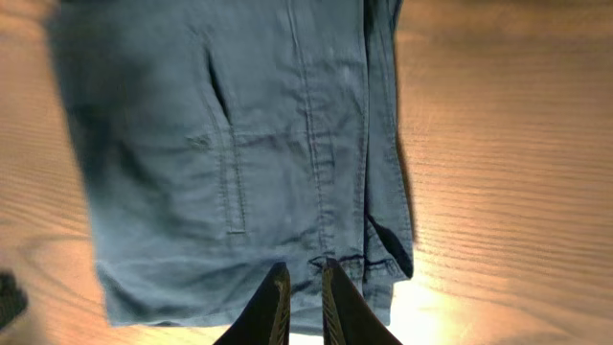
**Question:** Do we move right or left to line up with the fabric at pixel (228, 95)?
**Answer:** left

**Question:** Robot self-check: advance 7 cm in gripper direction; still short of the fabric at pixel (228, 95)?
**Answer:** yes

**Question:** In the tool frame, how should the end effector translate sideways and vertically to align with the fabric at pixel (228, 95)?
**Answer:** 5.5 cm to the left, then 2.8 cm up

